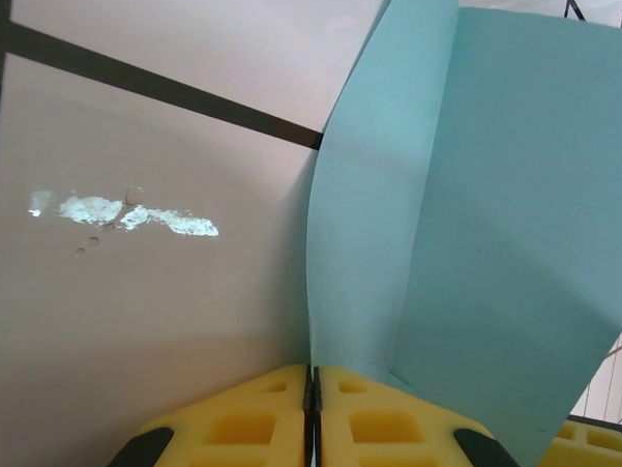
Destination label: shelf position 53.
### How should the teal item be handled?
It should be grasped gently by its edge to avoid creasing or tearing it.

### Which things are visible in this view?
A yellow gripper, a folded teal sheet, and a pale surface with a dark line and a shiny patch are visible.

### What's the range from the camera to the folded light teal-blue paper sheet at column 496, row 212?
11.1 cm.

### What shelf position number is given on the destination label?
The label gives shelf position 53.

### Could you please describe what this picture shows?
A yellow gripper with dark fingertips is positioned at the edge of a folded light teal sheet, beside a pale surface with a dark line and a worn, shiny patch.

